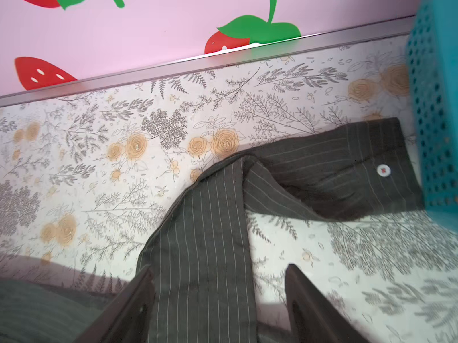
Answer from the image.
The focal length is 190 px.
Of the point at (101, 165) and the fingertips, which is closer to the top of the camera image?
the point at (101, 165)

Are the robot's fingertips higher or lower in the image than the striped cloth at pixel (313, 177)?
lower

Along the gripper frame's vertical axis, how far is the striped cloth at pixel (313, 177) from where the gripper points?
down: 22 millimeters

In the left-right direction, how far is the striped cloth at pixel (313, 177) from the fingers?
right: 110 millimeters

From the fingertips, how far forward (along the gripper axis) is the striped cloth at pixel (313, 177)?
129 millimeters

